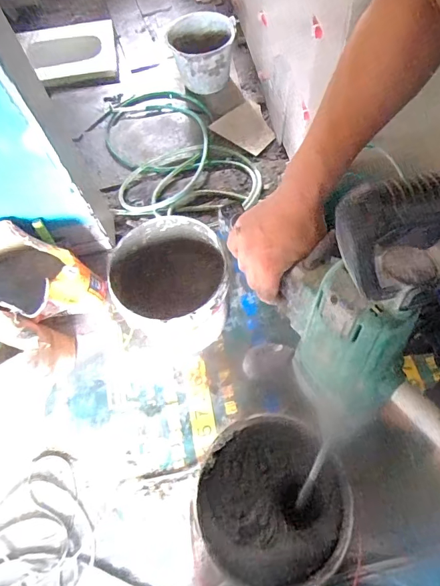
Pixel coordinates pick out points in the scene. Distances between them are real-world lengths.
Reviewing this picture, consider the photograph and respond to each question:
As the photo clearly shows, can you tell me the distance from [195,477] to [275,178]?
3.606ft

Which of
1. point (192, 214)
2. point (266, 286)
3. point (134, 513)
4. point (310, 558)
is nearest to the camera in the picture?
point (266, 286)

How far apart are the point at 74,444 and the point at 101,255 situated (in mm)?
600

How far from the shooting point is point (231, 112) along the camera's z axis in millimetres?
1781

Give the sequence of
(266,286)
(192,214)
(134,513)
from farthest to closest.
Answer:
1. (192,214)
2. (134,513)
3. (266,286)

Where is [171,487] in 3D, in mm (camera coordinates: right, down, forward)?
(-127, 513, 1201)

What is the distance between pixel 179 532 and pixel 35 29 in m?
2.181

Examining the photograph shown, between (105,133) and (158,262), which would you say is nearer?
(158,262)

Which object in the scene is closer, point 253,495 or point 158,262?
point 253,495

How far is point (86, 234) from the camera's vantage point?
1.371 metres

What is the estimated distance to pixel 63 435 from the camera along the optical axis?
4.136 feet

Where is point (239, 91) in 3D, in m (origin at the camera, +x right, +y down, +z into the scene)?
(0.091, -0.941, 1.825)

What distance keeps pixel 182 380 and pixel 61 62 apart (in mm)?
1669

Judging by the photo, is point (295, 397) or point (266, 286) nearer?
point (266, 286)

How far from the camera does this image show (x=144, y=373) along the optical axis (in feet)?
4.241

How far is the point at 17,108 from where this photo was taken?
887 mm

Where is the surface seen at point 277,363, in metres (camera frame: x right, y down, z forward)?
(0.165, 0.193, 1.200)

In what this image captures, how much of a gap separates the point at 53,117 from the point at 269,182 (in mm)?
921

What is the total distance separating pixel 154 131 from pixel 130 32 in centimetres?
74.4

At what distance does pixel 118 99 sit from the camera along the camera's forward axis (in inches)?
72.17

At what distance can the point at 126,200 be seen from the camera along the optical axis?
5.344 feet

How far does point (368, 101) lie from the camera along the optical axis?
368 mm

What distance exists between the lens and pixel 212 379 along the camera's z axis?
1.321 meters
